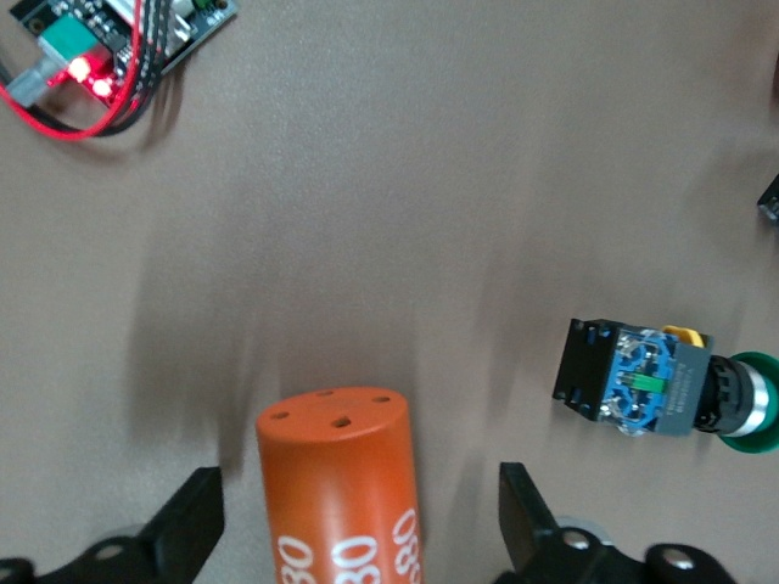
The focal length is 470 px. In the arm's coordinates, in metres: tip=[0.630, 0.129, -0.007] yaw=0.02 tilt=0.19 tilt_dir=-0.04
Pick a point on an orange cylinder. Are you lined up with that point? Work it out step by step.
Orange cylinder: pixel (336, 453)
Where the gripper would land: (363, 475)
Error right in the picture ≈ -0.011 m
Error up in the picture ≈ 0.025 m
Picture right, in the arm's axes = (cos(yaw), sin(yaw)) = (cos(0.02), sin(0.02)) = (1.000, 0.020)
Picture up, in the arm's axes = (-sin(yaw), cos(yaw)) = (-0.020, 1.000)
Move = error right × picture right + error up × picture up = -0.011 × (1.000, 0.020) + 0.025 × (-0.020, 1.000) = (-0.011, 0.025) m
New position = tip + move = (0.630, 0.129) + (-0.011, 0.025) = (0.619, 0.154) m
Length of the move = √((-0.011)² + 0.025²) = 0.027 m
Lined up (within 0.02 m)? 0.027 ≥ 0.02, so no
